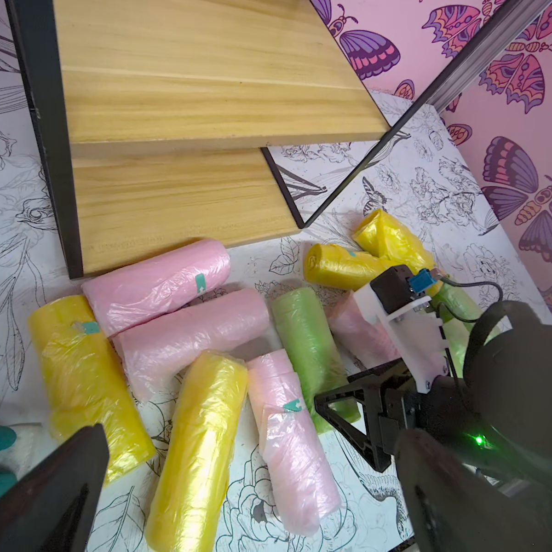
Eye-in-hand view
If I poke the right side of the labelled yellow roll @ (340, 269), as seen in the image, does it move closer to the pink roll @ (144, 290)?
Answer:
yes
If a text caption were centered exactly between the labelled yellow roll @ (340, 269) and the pink roll @ (144, 290), on which side of the caption would the labelled yellow roll @ (340, 269) be: left or right?
Answer:
right
